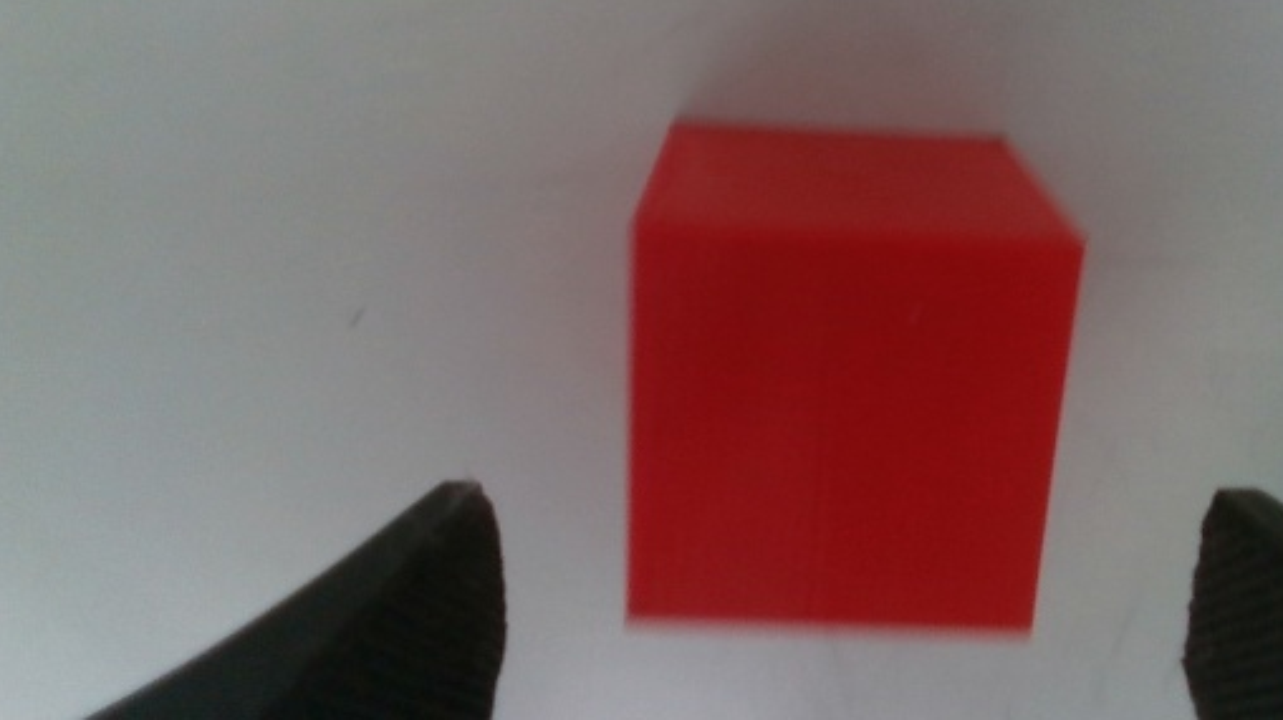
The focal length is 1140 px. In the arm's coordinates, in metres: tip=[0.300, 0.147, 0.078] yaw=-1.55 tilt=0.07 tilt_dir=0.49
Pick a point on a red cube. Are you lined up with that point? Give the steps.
Red cube: at (847, 405)
Where the gripper would land: (848, 482)
Error right in the image ≈ -0.001 m
Error up in the image ≈ 0.010 m
Image right, in the arm's axes = (cos(yaw), sin(yaw)) = (cos(-1.55), sin(-1.55)) = (0.021, -1.000)
Image up, in the arm's axes = (-sin(yaw), cos(yaw)) = (1.000, 0.021)
Move = error right * image right + error up * image up = -0.001 * (0.021, -1.000) + 0.010 * (1.000, 0.021) = (0.010, 0.001) m
Goal = tip + move = (0.300, 0.147) + (0.010, 0.001) = (0.310, 0.148) m
Distance to move = sqrt(0.010^2 + 0.001^2) = 0.010 m
Lined up (within 0.02 m)? 0.010 < 0.02, so yes
